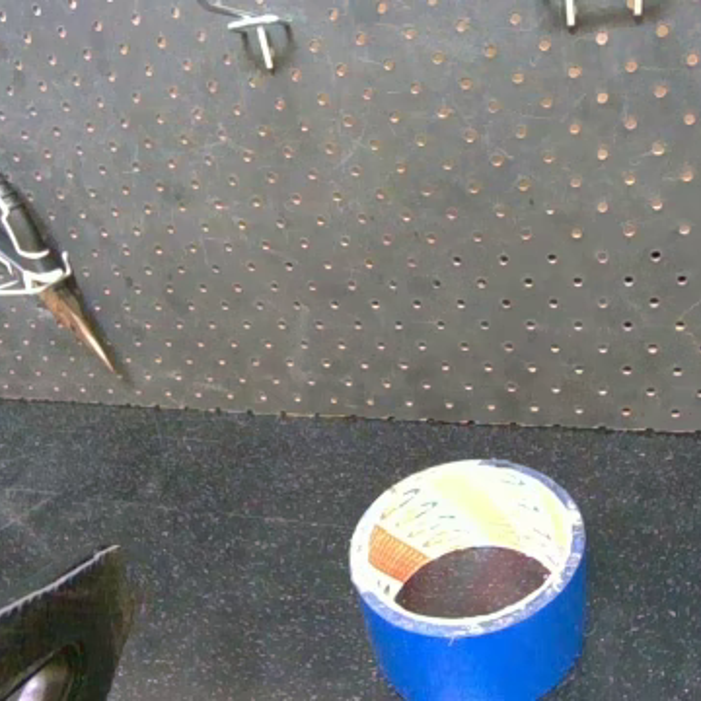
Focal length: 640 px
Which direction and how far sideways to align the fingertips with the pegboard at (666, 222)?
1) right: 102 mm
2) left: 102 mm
1)
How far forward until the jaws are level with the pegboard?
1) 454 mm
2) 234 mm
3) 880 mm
2)
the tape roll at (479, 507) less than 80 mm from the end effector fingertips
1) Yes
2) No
2)
